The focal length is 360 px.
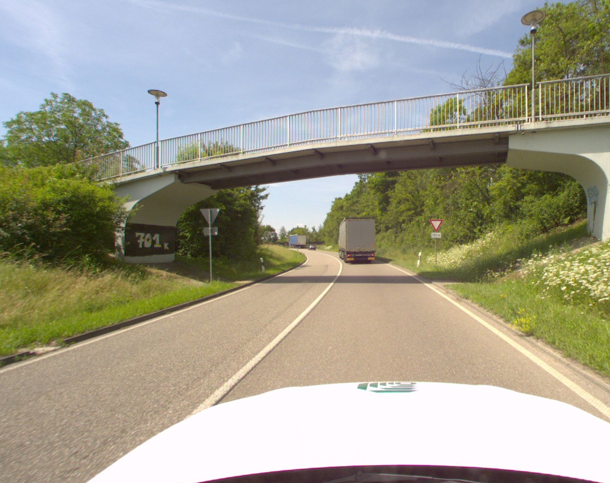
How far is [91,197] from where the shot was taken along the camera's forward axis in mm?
15264

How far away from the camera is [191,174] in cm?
1822

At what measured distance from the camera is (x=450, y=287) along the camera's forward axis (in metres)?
10.9

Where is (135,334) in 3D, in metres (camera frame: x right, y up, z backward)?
(-3.11, -1.77, -7.80)

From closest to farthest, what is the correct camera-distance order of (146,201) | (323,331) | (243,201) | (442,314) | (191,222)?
1. (323,331)
2. (442,314)
3. (146,201)
4. (191,222)
5. (243,201)

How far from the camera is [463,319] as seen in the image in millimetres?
6825

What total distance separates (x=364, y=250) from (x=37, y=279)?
21903 millimetres

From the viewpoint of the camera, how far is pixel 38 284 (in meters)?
11.3

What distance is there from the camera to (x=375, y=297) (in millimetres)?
10546

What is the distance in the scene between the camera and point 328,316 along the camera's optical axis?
8.11 m

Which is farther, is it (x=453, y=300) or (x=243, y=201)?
(x=243, y=201)

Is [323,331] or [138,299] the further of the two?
[138,299]

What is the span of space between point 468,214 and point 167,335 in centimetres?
1993

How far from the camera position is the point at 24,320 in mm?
9033

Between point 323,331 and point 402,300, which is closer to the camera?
point 323,331

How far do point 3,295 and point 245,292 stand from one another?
244 inches

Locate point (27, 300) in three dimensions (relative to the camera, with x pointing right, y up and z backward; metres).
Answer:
(-6.16, -1.34, -9.92)

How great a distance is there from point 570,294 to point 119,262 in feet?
51.1

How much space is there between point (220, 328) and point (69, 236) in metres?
9.50

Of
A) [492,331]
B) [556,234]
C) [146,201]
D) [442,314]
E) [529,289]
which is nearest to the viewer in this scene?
[492,331]

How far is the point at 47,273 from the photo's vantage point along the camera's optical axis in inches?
452

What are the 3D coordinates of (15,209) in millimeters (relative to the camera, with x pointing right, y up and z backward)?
(-8216, 913, -12760)

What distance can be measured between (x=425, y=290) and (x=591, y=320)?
6.28m
